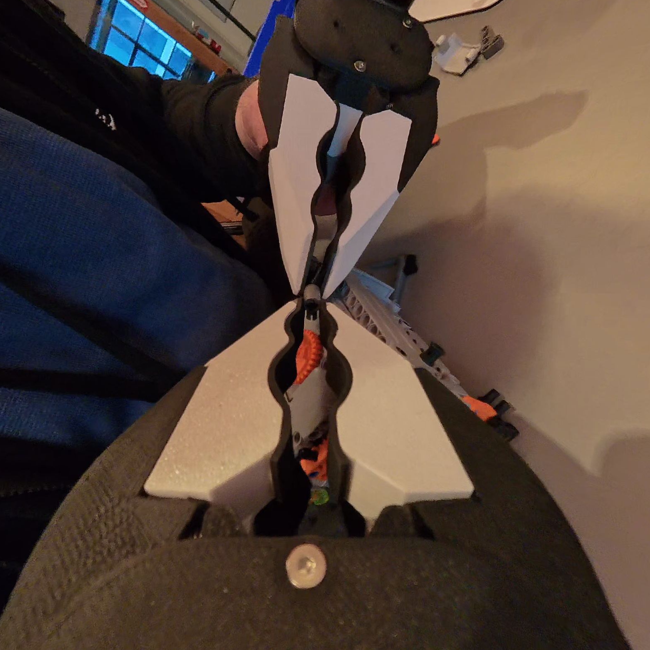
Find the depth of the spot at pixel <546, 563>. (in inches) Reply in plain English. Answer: The z-distance from the camera to the spot at pixel <546, 563> is 2.1 inches.
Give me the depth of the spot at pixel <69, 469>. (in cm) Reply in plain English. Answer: The spot at pixel <69, 469> sits 18.7 centimeters from the camera.
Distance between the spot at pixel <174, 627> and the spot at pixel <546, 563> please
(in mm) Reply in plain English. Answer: Taking depth into account, the spot at pixel <174, 627> and the spot at pixel <546, 563> are 56 millimeters apart.
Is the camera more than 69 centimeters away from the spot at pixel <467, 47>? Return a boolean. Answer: false
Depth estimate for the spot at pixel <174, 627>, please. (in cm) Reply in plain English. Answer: Along the camera's viewing axis, the spot at pixel <174, 627> is 4.1 centimeters out.
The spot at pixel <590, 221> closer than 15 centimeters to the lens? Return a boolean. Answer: false
